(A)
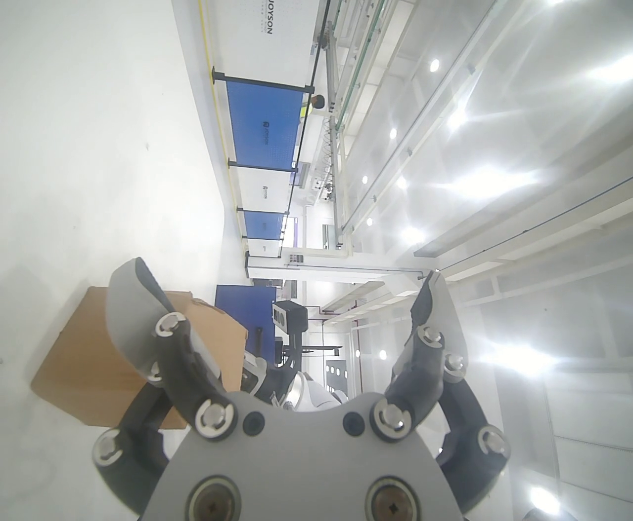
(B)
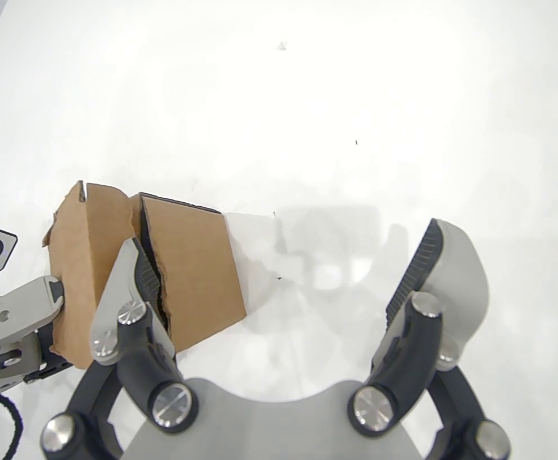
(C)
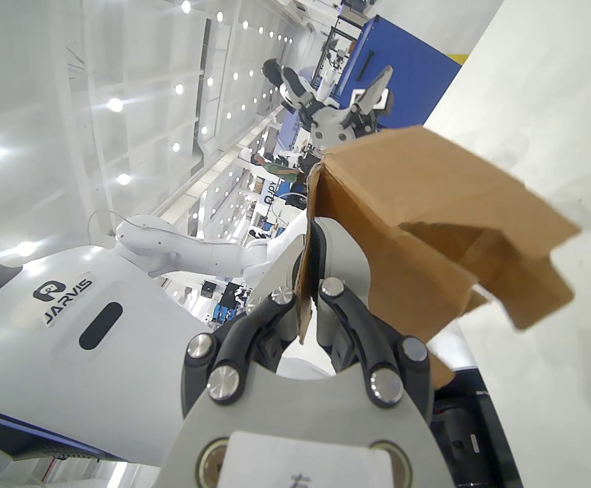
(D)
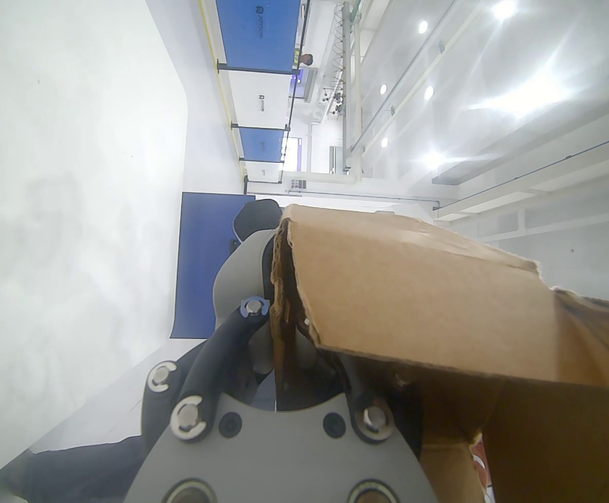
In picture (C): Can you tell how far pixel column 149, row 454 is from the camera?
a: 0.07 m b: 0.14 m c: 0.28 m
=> c
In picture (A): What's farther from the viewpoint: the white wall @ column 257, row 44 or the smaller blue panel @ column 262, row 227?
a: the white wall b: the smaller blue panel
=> b
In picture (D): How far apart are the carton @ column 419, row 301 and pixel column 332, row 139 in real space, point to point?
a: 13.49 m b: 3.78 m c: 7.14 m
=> c
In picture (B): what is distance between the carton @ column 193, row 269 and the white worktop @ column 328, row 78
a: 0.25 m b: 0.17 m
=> b
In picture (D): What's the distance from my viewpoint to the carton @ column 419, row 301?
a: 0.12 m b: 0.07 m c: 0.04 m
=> b
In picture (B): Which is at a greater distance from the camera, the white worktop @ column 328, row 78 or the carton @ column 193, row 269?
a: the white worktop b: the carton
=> a
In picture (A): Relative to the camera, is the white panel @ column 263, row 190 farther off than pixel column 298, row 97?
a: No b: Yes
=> b
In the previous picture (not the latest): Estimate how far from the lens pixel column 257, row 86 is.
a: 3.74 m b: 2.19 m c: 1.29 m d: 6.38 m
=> d
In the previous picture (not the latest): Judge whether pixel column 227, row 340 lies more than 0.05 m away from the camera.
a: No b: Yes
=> b
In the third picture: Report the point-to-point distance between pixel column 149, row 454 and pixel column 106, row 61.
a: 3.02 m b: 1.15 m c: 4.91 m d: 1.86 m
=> c
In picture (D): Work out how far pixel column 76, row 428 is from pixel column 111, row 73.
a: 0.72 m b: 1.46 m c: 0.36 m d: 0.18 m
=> b
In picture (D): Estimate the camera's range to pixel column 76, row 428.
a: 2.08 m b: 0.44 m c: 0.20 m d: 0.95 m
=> d
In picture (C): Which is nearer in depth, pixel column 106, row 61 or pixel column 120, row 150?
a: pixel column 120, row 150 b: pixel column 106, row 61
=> b
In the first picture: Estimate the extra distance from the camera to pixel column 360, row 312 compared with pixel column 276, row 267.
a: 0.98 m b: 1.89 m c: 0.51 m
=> a
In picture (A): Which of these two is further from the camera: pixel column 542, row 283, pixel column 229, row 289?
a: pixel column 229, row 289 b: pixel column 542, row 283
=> b
